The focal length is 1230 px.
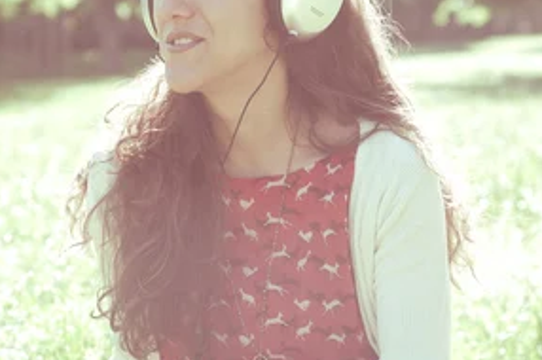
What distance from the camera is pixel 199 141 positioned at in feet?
11.5

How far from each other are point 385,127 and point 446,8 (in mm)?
33048

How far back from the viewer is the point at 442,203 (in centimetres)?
320

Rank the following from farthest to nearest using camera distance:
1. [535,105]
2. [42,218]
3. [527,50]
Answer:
[527,50] > [535,105] > [42,218]

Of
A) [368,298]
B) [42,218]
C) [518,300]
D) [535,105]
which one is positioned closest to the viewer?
[368,298]

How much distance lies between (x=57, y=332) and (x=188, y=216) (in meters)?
2.22

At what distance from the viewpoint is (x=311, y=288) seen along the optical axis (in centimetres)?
329

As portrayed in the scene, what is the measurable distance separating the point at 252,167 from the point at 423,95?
22.6m

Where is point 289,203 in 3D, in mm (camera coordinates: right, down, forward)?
(48, 64, 3335)

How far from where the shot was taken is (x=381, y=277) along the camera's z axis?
10.2 feet

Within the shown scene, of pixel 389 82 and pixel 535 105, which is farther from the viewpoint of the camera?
pixel 535 105

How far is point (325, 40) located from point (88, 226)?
0.90m

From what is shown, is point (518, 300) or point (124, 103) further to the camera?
point (518, 300)

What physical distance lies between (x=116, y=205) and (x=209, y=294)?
1.34 feet

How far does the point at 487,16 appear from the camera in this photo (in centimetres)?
3110

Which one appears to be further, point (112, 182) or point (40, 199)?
point (40, 199)

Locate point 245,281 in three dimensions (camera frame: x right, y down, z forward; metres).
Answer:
(-0.07, 0.28, 3.37)

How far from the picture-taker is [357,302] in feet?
10.7

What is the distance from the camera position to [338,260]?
3276 mm

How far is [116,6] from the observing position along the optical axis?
48.9 meters

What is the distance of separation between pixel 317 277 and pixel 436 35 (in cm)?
7077

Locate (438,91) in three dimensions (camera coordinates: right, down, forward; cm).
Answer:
(356, -187, 2655)

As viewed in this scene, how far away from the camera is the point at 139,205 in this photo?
11.5 ft
